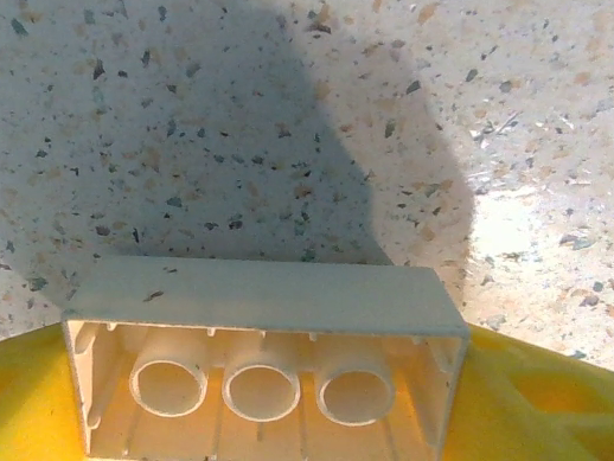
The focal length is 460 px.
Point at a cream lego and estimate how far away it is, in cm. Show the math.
Position in the image: (267, 301)
Endpoints: (71, 357), (460, 365)
Apparent size = sqrt((460 - 71)^2 + (365 - 357)^2) = 389 px
True size: about 6.5 cm
Depth = focal length * true size / apparent size = 460 * 6.5 / 389 = 7.7 cm
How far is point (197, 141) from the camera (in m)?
0.085
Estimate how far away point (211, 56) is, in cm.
8.0
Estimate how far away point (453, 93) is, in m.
0.080
